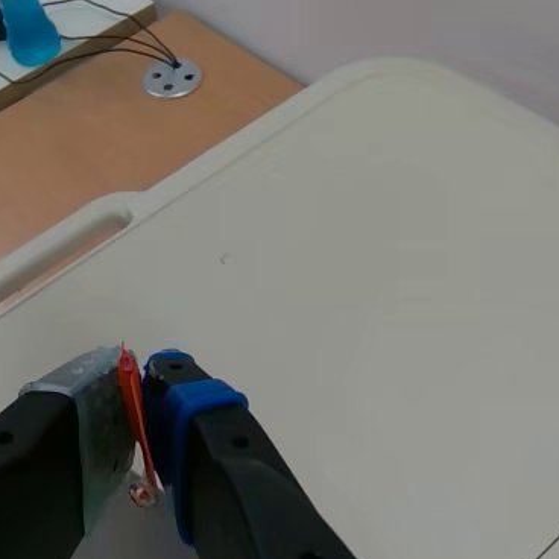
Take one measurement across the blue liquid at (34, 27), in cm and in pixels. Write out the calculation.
True span ≈ 5.9 cm
Edges: (8, 33), (53, 24)
Span in pixels = sqrt((53 - 8)^2 + (33 - 24)^2) = 46 px
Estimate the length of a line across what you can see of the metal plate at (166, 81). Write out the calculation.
True span ≈ 7.6 cm
Edges: (143, 81), (202, 77)
Span in pixels = sqrt((202 - 143)^2 + (81 - 77)^2) = 59 px
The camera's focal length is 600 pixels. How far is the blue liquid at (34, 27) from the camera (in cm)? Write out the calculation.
Depth = focal length * true span / span in pixels = 600 * 5.9 / 46 = 77.0 cm
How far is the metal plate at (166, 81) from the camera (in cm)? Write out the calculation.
Depth = focal length * true span / span in pixels = 600 * 7.6 / 59 = 77.3 cm
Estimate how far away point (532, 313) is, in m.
0.286
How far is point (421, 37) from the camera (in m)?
0.543
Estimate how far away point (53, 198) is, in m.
0.678
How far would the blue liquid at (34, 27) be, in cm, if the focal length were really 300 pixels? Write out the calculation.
Depth = focal length * true span / span in pixels = 300 * 5.9 / 46 = 38.5 cm
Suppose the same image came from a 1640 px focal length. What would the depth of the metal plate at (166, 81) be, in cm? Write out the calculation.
Depth = focal length * true span / span in pixels = 1640 * 7.6 / 59 = 211.3 cm
